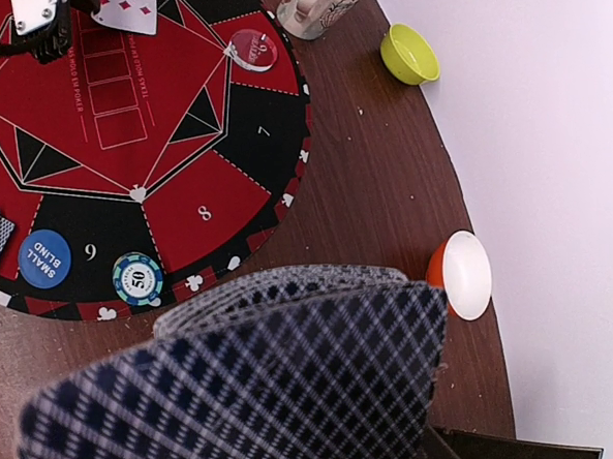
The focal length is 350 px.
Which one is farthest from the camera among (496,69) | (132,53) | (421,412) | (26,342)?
(496,69)

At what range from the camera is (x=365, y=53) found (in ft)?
1.648

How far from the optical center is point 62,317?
23.0 cm

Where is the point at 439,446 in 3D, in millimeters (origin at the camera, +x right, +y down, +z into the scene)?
(29, 47, 63)

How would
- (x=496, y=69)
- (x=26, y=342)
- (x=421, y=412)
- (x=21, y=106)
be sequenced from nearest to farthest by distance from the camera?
(x=421, y=412), (x=26, y=342), (x=21, y=106), (x=496, y=69)

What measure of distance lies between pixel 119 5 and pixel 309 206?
1.020 ft

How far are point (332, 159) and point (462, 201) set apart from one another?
10.48 inches

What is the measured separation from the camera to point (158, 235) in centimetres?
28.9

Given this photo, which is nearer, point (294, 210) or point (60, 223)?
point (60, 223)

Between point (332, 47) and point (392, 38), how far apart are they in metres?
0.095

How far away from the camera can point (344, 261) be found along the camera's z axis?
390mm

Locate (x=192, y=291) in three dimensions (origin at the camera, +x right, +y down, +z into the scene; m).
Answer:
(-0.099, 0.054, 0.294)

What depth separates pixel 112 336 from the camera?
0.825 feet

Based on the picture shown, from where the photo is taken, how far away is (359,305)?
0.154 ft

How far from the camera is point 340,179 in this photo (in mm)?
414

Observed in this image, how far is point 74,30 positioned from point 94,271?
0.841 feet

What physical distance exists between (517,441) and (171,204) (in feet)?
1.568

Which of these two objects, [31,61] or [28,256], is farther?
[31,61]

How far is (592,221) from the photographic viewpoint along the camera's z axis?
387mm

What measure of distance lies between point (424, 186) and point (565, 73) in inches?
11.05

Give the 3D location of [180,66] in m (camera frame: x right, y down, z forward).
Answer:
(-0.135, -0.174, 0.333)

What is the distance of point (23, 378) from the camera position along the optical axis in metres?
0.202
